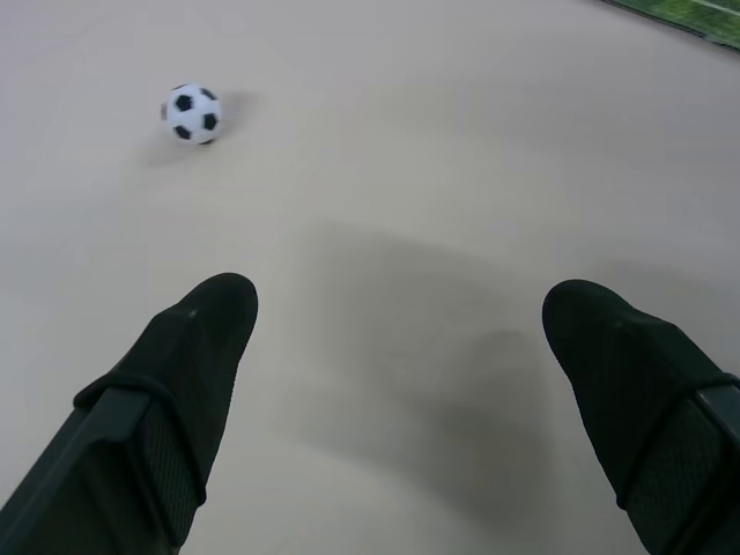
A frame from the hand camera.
I need to know which is nearer the camera, pixel [679, 340] or the ball at [191, 112].
Answer:
pixel [679, 340]
Depth to pixel [93, 392], please. Measure in m. Digits only.
Answer:
0.062
Between pixel [349, 331] and the ball at [191, 112], what's the distance in m? Digits only.
Answer:
0.125
What distance separates pixel [390, 472] from pixel [312, 454] in m? Digits only.
Answer:
0.019
